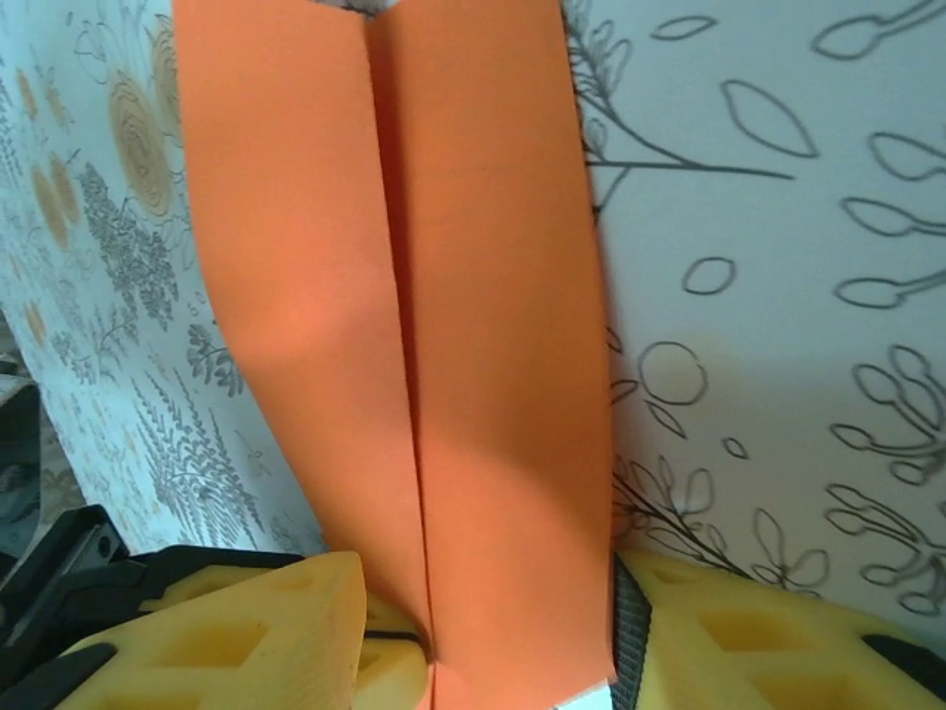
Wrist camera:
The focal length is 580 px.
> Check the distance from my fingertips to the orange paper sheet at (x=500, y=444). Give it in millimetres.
21 millimetres.
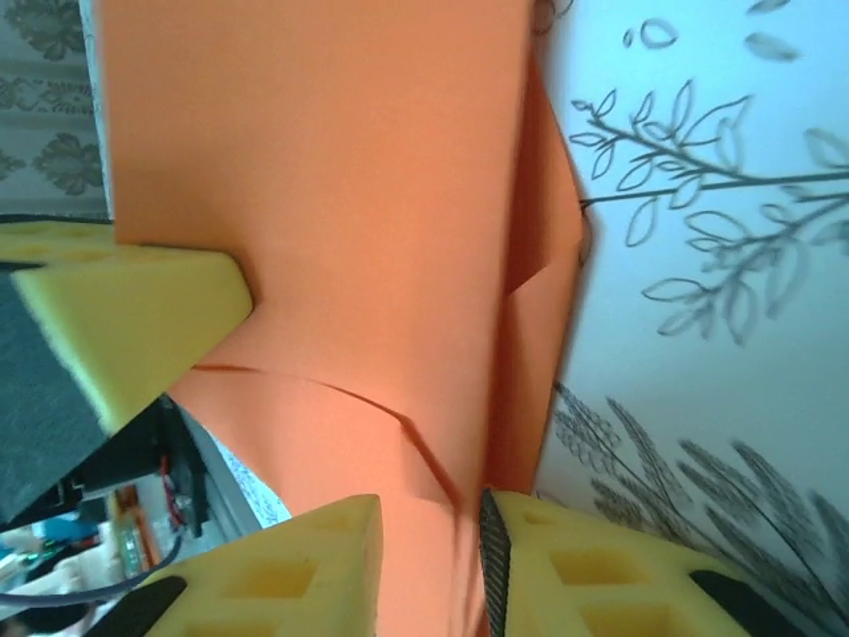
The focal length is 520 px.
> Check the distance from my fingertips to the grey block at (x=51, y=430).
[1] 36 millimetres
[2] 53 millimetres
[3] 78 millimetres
[3] 78 millimetres
